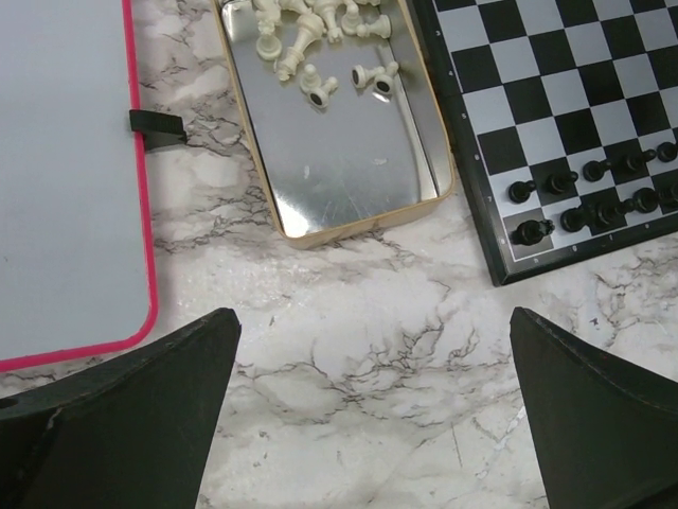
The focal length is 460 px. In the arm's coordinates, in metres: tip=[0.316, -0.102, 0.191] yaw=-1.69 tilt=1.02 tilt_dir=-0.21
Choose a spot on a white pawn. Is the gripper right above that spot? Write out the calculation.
White pawn: at (376, 29)
Going straight down, the gripper lands at: (343, 322)
Gap right in the image: about 0.020 m
Gap up in the image: about 0.211 m
Image right, in the arm's axes = (cos(yaw), sin(yaw)) = (cos(-1.69), sin(-1.69)) = (-0.119, -0.993)
Image up, in the arm's axes = (-sin(yaw), cos(yaw)) = (0.993, -0.119)
Move = gap right * image right + gap up * image up = 0.020 * (-0.119, -0.993) + 0.211 * (0.993, -0.119) = (0.207, -0.045) m
New position = tip + move = (0.316, -0.102) + (0.207, -0.045) = (0.523, -0.147) m
Distance to move = sqrt(0.207^2 + (-0.045)^2) = 0.212 m
Lined up (within 0.02 m)? 0.212 >= 0.02, so no
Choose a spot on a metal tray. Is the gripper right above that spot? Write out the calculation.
Metal tray: at (355, 158)
Going straight down, the gripper lands at: (343, 322)
Gap right in the image: about 0.006 m
Gap up in the image: about 0.117 m
Image right, in the arm's axes = (cos(yaw), sin(yaw)) = (cos(-1.69), sin(-1.69)) = (-0.119, -0.993)
Image up, in the arm's axes = (-sin(yaw), cos(yaw)) = (0.993, -0.119)
Move = gap right * image right + gap up * image up = 0.006 * (-0.119, -0.993) + 0.117 * (0.993, -0.119) = (0.115, -0.020) m
New position = tip + move = (0.316, -0.102) + (0.115, -0.020) = (0.431, -0.122) m
Distance to move = sqrt(0.115^2 + (-0.020)^2) = 0.117 m
Lined up (within 0.02 m)? 0.117 >= 0.02, so no
